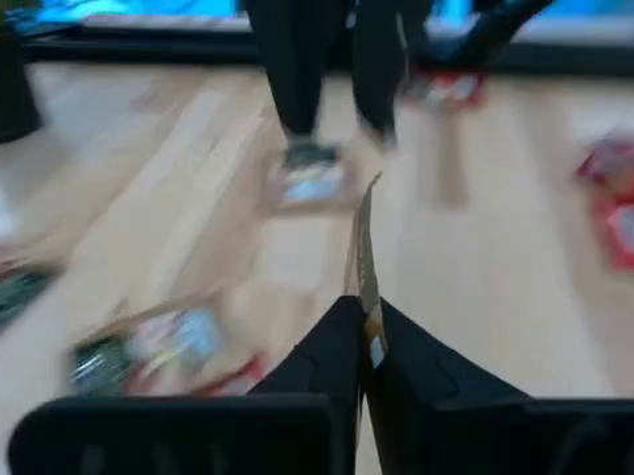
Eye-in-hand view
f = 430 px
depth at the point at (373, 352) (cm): 9
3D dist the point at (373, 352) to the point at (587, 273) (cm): 20
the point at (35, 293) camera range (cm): 24
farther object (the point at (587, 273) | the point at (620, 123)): point at (620, 123)
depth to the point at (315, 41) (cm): 10
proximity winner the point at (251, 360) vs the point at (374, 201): point at (251, 360)
